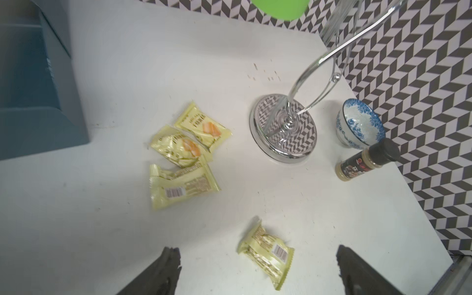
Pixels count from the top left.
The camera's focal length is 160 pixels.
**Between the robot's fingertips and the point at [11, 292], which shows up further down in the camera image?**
the point at [11, 292]

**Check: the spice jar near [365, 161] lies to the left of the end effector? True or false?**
false

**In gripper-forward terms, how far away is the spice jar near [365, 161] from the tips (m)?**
0.203 metres

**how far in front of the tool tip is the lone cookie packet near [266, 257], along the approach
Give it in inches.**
3.2 inches

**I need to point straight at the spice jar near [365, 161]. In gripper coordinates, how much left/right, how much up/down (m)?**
0.215 metres to the right / 0.056 metres down

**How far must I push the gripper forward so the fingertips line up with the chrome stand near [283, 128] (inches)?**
10.0 inches

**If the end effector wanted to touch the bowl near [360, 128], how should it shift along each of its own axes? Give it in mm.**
270 millimetres to the right / 35 millimetres down / 318 millimetres forward

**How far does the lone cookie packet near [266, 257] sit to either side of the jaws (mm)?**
25 millimetres to the right

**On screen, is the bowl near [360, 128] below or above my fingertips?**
above

